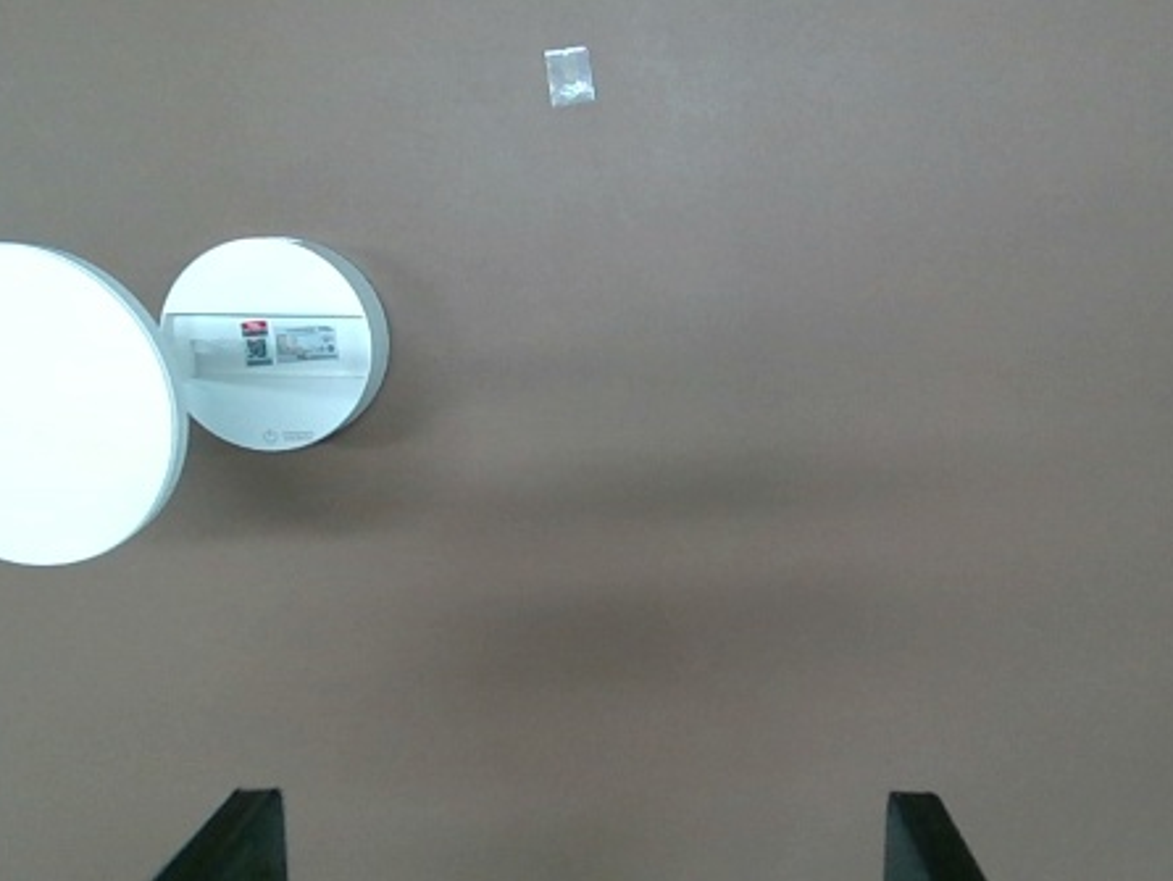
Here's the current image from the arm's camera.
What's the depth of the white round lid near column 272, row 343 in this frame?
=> That's 56.5 cm.
